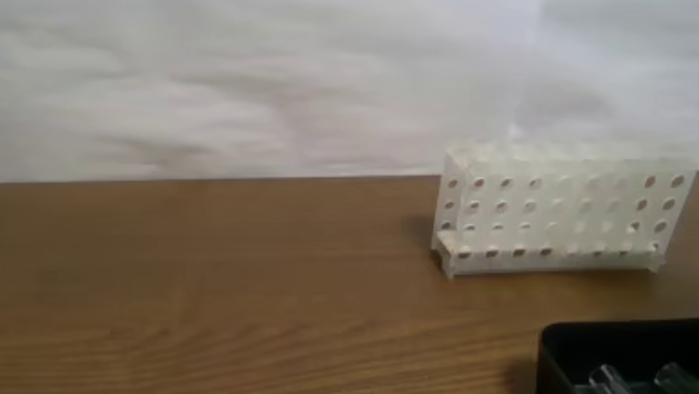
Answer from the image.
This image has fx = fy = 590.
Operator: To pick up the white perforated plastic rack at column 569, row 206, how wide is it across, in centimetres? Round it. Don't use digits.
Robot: ten centimetres
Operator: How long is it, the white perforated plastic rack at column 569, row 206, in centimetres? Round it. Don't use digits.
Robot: nineteen centimetres
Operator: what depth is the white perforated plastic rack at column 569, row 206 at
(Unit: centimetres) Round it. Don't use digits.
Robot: forty-five centimetres
